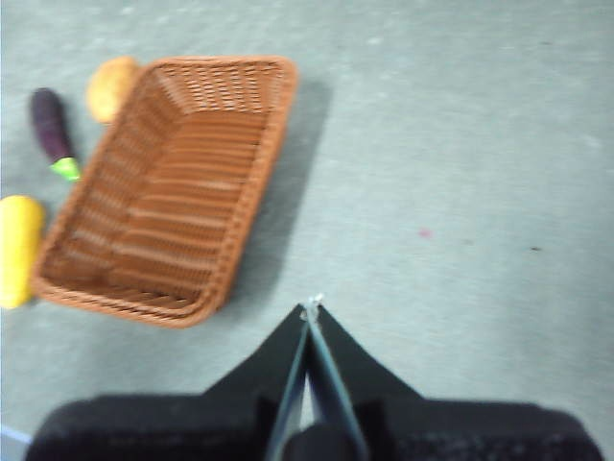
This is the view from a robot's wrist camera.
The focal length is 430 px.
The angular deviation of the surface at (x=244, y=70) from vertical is 14°.
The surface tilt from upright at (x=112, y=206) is 12°.
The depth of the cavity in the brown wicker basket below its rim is 6.0 centimeters.
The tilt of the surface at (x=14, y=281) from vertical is 46°.
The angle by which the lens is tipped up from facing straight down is 30°.
